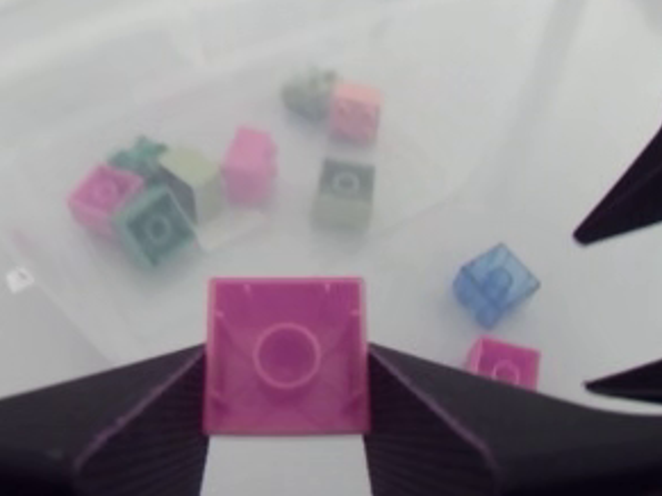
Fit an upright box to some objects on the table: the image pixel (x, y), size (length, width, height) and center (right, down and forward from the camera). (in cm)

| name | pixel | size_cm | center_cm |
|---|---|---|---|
| blue translucent toy block | [492, 283] | [3.5, 3.0, 2.1] | [8.3, 2.3, 25.5] |

